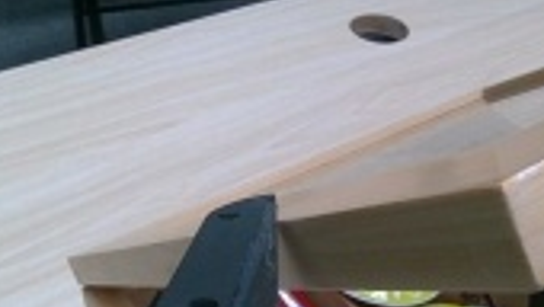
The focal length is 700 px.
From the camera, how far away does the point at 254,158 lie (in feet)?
1.470

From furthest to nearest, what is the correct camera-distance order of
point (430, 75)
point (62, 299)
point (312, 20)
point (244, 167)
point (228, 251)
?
point (312, 20)
point (430, 75)
point (244, 167)
point (62, 299)
point (228, 251)

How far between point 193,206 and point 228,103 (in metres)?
0.108

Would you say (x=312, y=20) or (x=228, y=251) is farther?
(x=312, y=20)

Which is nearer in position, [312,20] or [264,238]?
[264,238]

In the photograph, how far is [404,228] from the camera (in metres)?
0.086

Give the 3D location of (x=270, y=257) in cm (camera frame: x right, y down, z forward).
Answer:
(0.0, 1.4, 9.4)

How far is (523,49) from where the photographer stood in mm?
574

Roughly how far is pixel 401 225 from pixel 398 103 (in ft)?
1.404

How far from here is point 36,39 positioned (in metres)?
1.807

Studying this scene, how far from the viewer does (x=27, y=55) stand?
1.752m

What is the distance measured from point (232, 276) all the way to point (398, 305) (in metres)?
0.187

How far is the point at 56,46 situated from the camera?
5.886 ft

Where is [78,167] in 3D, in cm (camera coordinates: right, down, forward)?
(-11.5, 1.0, 43.6)

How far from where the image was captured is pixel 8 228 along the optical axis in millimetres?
393

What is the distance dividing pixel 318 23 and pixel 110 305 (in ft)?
1.256

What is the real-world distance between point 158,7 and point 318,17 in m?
1.283

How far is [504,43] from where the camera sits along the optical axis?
0.582 m

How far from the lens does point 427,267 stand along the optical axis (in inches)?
3.37

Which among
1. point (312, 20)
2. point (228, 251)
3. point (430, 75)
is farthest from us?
point (312, 20)

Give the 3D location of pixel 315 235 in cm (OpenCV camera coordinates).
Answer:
(0.7, 1.2, 10.1)

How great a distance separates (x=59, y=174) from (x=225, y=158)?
9.9 centimetres
